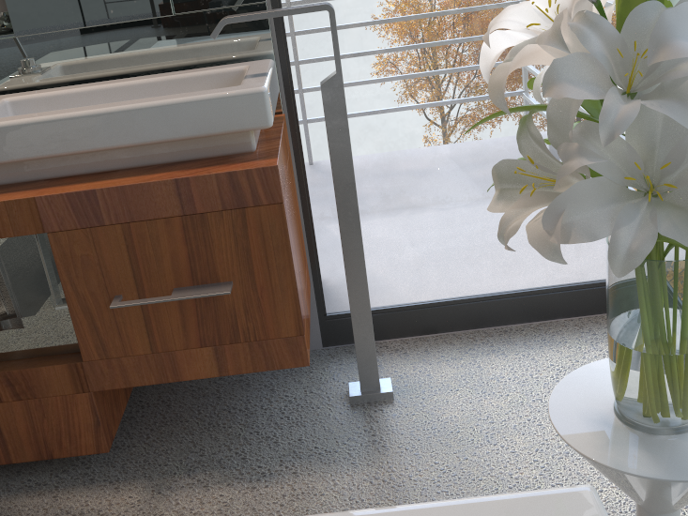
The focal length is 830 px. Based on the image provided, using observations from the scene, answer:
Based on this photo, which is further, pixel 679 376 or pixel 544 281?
pixel 544 281

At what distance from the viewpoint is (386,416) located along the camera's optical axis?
208 cm

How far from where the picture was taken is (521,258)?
277 inches

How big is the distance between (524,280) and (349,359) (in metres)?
4.97

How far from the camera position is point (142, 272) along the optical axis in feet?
5.88

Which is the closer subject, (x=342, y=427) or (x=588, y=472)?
(x=588, y=472)

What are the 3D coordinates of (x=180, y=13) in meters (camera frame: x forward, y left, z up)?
(2.03, 0.40, 0.60)

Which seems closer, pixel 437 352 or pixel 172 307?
pixel 172 307

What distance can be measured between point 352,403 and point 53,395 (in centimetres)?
73

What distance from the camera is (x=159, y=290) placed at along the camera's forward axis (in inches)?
71.2

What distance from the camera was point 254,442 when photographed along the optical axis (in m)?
2.04

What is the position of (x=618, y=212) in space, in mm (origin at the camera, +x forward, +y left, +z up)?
(943, -307, 51)

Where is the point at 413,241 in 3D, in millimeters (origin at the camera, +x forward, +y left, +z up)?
(7036, -584, 138)

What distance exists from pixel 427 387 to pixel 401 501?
45 centimetres

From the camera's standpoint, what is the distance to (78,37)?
204cm

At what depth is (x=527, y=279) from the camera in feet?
23.1

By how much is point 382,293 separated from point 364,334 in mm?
4619

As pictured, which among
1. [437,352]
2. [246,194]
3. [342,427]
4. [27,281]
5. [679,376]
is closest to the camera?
[679,376]

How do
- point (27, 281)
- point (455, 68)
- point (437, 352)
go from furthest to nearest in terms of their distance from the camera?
point (455, 68) → point (437, 352) → point (27, 281)

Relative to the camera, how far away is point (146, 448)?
207 cm

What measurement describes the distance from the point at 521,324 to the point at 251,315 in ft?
3.03

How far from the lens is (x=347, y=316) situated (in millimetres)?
2392

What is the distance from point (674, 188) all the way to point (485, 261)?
6.34 metres
